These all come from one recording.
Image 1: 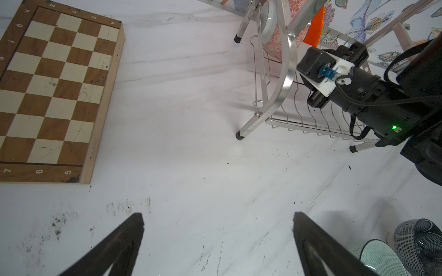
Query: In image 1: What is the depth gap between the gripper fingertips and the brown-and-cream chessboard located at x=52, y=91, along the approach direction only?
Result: 13.5 cm
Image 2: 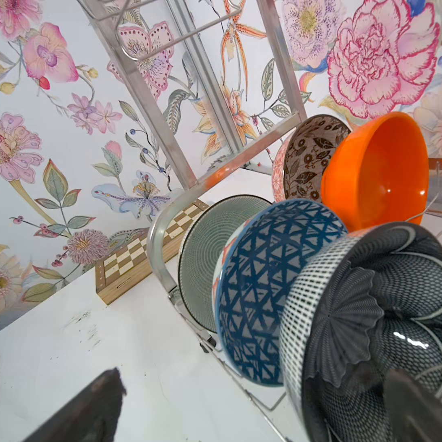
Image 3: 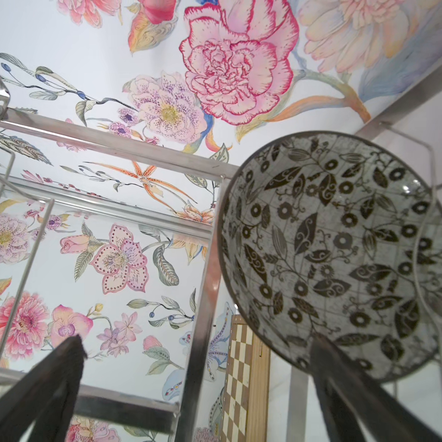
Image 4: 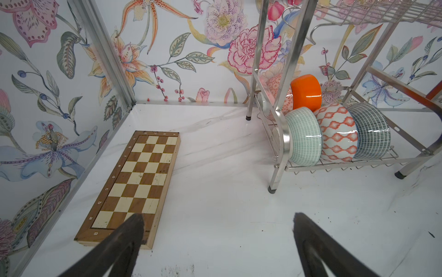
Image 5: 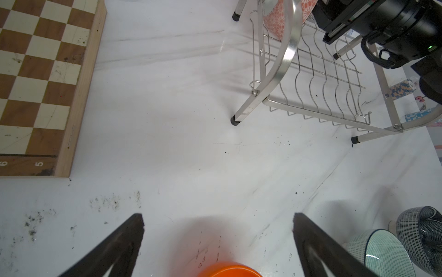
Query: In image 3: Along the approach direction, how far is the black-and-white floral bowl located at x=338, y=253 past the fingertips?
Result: 7.3 cm
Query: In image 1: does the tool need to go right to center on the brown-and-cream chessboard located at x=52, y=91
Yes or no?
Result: no
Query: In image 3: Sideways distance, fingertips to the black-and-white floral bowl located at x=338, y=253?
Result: right: 9.4 cm
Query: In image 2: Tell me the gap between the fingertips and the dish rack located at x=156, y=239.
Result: 18.0 cm
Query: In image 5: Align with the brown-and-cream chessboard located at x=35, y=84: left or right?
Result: left
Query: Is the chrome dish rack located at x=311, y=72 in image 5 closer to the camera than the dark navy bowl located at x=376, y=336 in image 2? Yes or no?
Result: no
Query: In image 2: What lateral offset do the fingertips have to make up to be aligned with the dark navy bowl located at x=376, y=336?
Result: right: 8.0 cm
